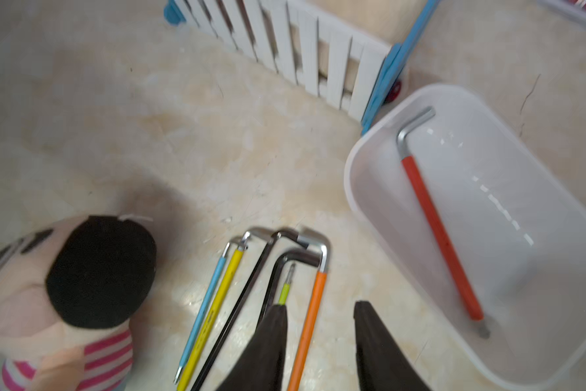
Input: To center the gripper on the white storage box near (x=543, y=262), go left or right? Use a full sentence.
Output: Compared with the jaws, the white storage box near (x=543, y=262) is off to the right.
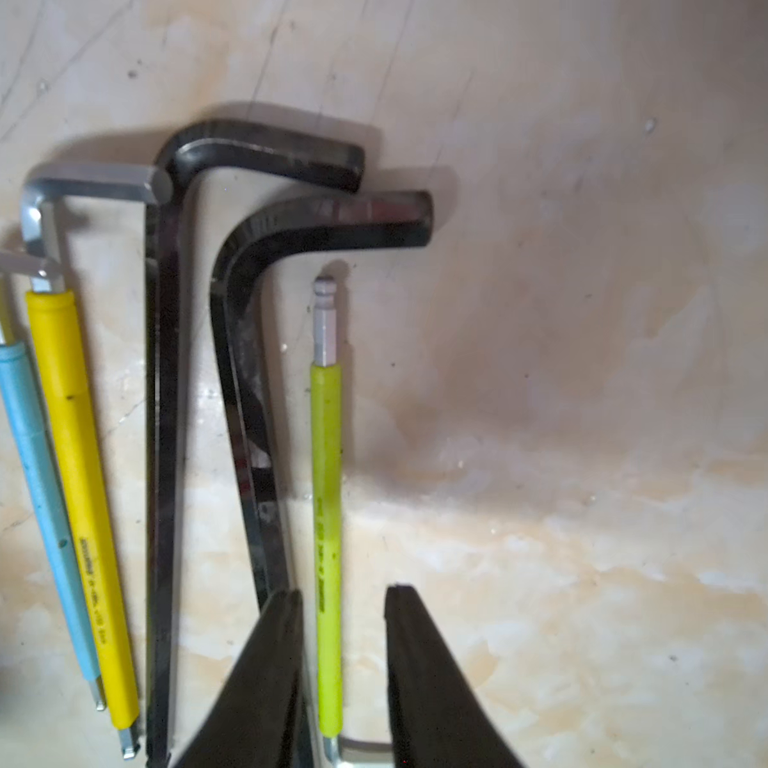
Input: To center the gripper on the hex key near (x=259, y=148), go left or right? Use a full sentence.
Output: Compared with the jaws, the hex key near (x=259, y=148) is off to the left.
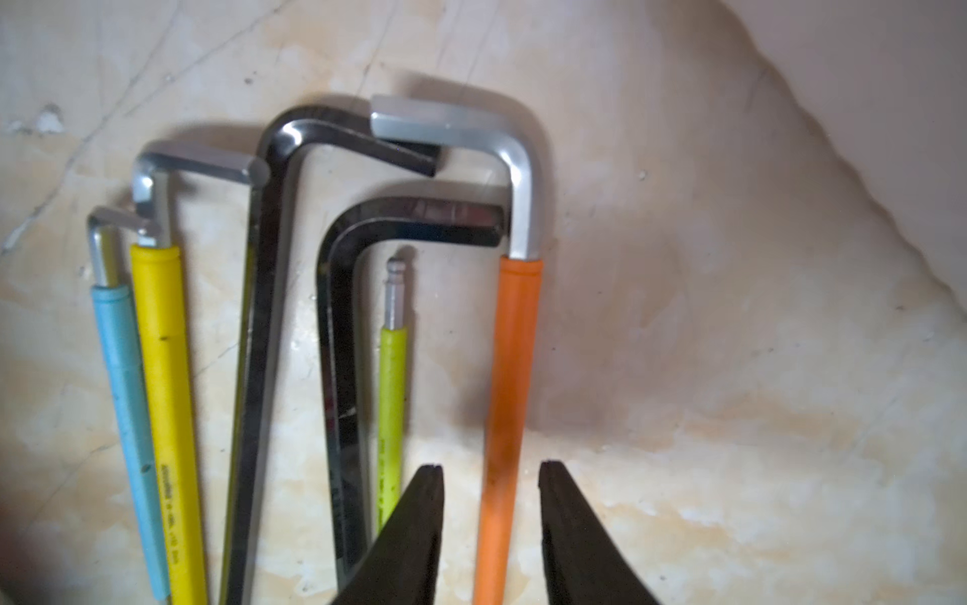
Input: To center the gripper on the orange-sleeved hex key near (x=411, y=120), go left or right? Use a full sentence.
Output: Compared with the jaws, the orange-sleeved hex key near (x=411, y=120) is off to the left.
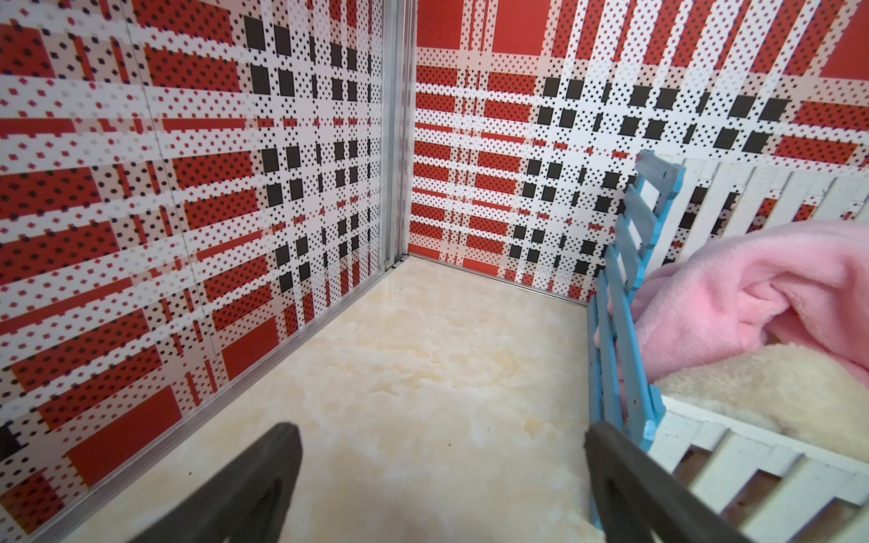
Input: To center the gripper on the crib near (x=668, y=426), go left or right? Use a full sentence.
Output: Compared with the jaws, the crib near (x=668, y=426) is off to the right.
